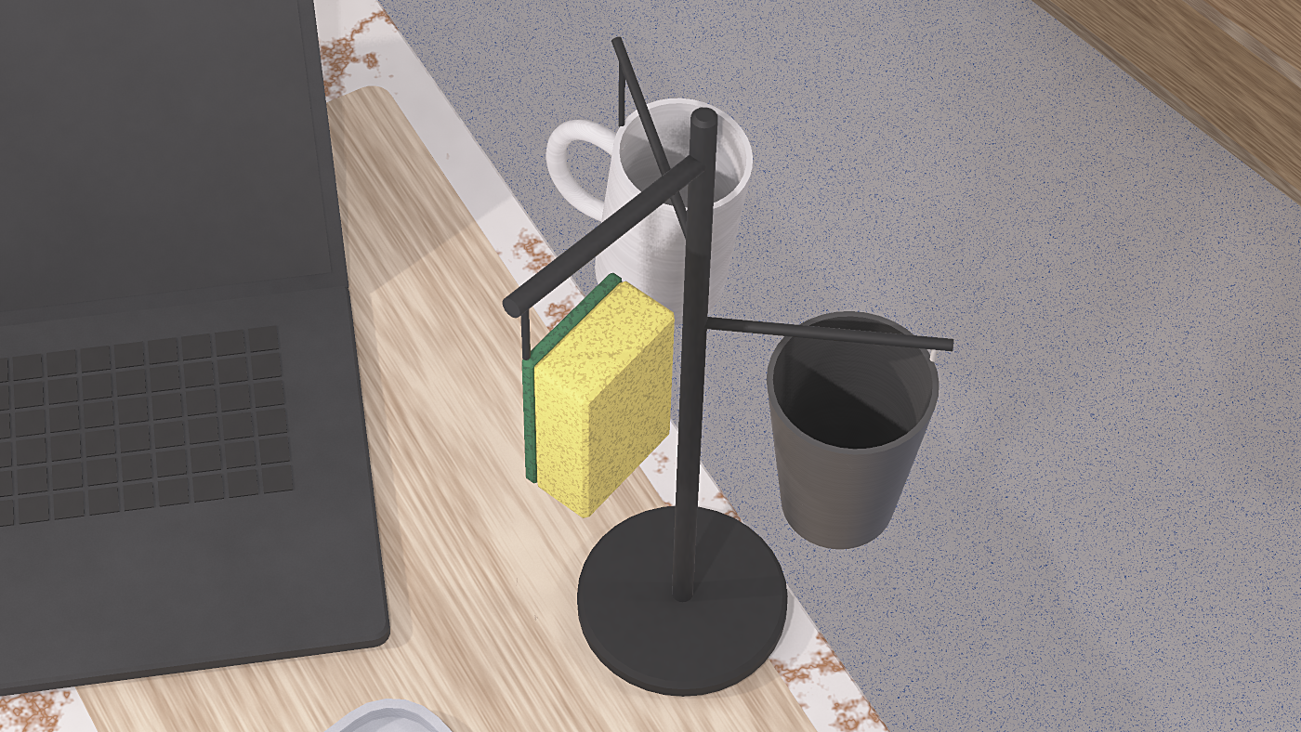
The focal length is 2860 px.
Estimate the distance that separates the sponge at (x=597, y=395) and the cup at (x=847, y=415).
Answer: It comes to 23 cm.
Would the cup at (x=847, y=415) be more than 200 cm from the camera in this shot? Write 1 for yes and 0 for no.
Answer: 0
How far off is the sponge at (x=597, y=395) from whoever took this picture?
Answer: The depth is 119 cm.
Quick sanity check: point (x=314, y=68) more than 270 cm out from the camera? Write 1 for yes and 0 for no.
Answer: 0
